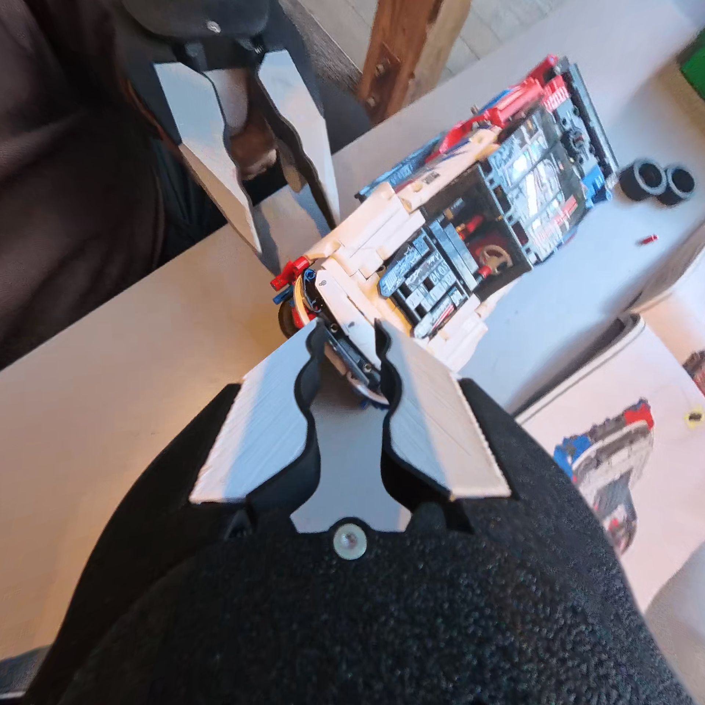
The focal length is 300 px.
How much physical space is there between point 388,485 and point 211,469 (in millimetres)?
44

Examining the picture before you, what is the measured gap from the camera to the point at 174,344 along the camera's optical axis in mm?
212

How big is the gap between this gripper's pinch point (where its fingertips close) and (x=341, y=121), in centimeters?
31.8

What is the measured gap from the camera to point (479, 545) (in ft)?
0.169

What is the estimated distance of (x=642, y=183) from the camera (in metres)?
0.302

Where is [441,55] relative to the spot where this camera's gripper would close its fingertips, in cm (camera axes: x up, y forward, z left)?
(88.9, 74.8, -27.1)

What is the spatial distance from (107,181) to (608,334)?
0.464 m

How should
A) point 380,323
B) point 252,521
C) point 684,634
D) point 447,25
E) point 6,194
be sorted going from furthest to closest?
point 447,25, point 684,634, point 6,194, point 380,323, point 252,521

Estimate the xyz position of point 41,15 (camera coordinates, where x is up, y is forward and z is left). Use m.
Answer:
(0.217, 0.190, 0.200)

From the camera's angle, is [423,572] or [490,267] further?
[490,267]

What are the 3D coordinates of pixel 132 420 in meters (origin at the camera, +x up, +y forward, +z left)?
(-0.046, 0.200, 0.149)

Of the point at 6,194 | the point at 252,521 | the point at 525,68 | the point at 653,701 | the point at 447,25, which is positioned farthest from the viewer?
the point at 447,25

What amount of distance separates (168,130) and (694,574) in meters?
0.518

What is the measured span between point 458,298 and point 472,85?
26.1 cm

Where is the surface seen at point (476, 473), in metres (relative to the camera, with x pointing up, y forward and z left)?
(-0.028, 0.067, -0.028)

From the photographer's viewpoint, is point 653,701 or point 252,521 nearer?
point 653,701

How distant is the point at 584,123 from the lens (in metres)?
0.236

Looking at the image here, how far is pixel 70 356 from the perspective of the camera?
19.8 cm

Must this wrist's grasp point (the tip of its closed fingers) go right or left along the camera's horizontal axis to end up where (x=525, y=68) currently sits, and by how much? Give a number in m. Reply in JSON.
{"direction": "right", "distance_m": 0.184}

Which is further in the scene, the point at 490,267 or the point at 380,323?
the point at 490,267

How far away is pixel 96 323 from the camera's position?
8.03 inches

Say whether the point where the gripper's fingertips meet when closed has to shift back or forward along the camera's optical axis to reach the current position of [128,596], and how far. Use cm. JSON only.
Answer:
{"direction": "back", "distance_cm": 10.5}

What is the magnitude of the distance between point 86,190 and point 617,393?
46.0 cm

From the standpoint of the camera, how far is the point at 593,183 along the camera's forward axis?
0.782 ft

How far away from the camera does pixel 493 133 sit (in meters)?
0.198

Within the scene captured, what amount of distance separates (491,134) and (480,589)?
0.248 metres

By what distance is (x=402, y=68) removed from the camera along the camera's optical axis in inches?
34.63
